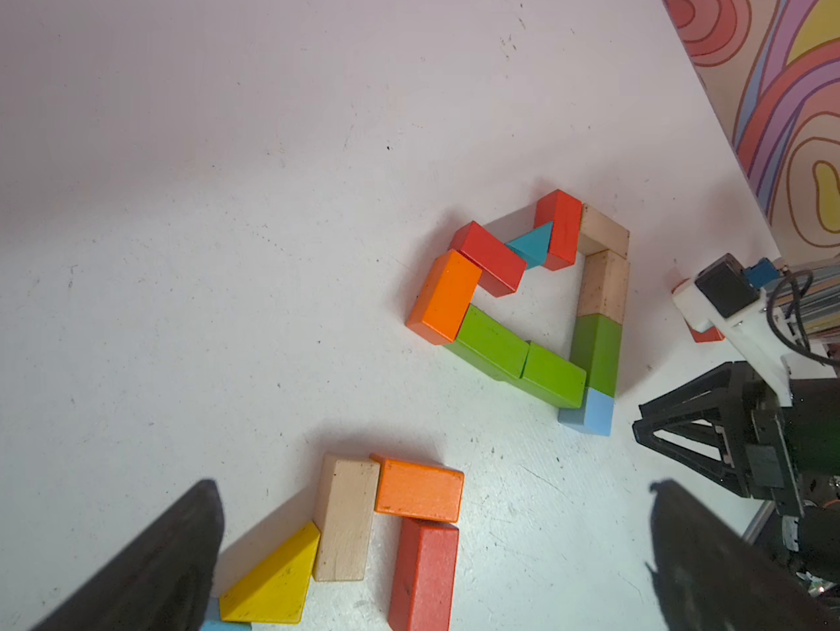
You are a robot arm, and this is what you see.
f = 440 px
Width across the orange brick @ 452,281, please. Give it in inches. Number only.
1.4
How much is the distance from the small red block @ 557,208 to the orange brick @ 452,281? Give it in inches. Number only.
5.1
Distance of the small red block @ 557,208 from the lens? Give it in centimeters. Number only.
39.4
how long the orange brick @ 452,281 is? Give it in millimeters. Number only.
64
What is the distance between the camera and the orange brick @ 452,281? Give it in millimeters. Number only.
330
